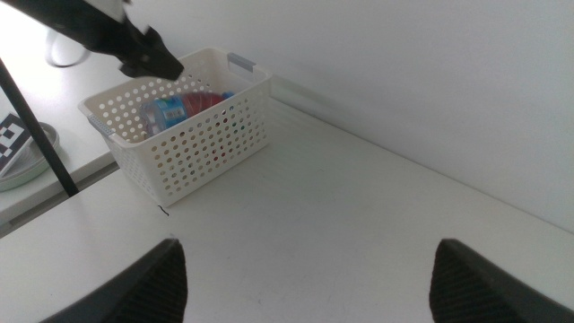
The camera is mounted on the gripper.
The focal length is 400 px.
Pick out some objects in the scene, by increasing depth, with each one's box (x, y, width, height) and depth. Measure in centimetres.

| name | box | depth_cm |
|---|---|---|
| white plastic basket | [79, 48, 192, 158] | 60.0 |
| plastic bottle | [140, 92, 93, 44] | 66.9 |

